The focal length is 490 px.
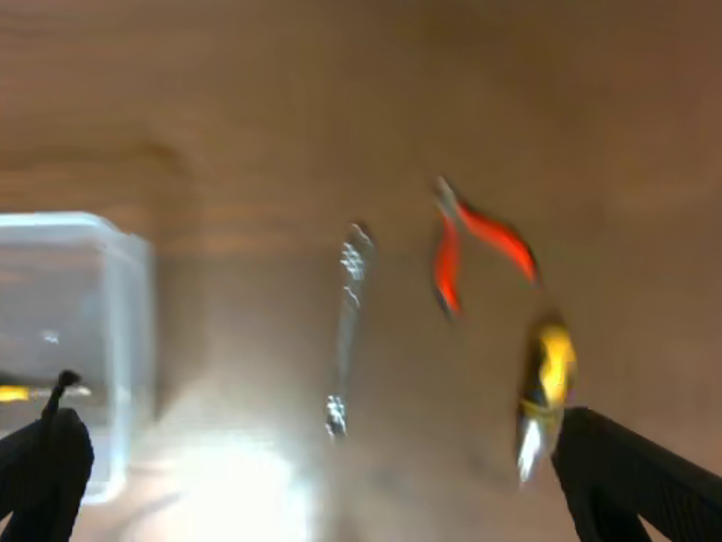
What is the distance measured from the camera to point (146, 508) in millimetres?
393

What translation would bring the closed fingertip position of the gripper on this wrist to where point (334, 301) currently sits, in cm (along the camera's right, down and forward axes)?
(-1.4, -0.9, 30.6)

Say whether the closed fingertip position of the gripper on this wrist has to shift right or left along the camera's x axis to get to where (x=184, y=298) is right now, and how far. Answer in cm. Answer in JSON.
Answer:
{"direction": "left", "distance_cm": 13.8}

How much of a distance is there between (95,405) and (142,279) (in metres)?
0.113

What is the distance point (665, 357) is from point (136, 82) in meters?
0.491

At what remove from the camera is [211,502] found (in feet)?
1.303

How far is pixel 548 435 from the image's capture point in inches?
16.34

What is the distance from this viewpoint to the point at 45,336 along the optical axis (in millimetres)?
383

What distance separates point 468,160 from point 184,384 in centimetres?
29.7

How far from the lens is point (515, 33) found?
15.99 inches

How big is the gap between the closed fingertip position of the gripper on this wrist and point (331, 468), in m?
0.336

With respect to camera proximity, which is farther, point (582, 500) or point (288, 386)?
point (288, 386)

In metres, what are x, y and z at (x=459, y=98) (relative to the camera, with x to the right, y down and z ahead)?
(0.079, -0.140, 0.404)

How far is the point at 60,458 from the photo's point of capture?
0.080 metres

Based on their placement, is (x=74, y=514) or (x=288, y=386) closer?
(x=74, y=514)

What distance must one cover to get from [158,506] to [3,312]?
208mm

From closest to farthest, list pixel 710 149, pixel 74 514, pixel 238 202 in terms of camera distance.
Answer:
pixel 74 514, pixel 238 202, pixel 710 149

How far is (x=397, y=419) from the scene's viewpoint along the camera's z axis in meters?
0.407

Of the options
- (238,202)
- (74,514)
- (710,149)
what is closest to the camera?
(74,514)

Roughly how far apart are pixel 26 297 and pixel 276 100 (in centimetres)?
26.4

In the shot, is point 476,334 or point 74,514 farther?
point 476,334

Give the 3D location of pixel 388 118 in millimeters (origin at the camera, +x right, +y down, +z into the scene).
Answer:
(22, -124, 400)

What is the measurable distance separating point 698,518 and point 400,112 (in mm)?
371

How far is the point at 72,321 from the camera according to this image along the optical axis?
0.385 metres

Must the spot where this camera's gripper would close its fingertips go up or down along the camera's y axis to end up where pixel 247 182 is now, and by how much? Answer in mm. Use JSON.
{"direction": "up", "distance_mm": 106}

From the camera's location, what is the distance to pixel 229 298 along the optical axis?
39.4 centimetres

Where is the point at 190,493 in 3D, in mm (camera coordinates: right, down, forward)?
(-143, 185, 396)
